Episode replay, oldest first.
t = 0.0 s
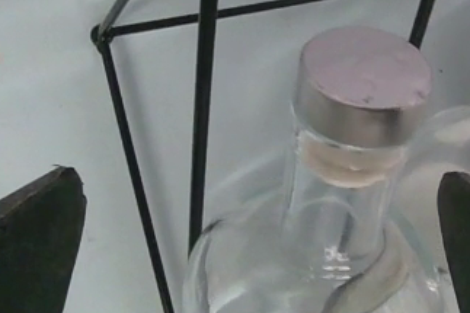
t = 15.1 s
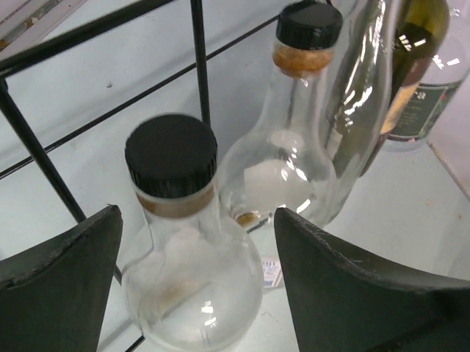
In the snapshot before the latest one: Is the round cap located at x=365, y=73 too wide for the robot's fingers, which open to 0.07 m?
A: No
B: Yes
A
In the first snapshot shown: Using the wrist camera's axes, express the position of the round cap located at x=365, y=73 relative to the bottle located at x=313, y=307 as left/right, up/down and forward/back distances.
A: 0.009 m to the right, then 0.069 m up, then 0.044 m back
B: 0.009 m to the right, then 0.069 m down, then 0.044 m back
A
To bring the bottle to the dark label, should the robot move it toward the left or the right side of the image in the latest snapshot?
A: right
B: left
A
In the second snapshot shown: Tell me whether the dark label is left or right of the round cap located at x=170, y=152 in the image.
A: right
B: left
A
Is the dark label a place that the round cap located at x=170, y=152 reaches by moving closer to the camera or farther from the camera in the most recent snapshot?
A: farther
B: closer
A
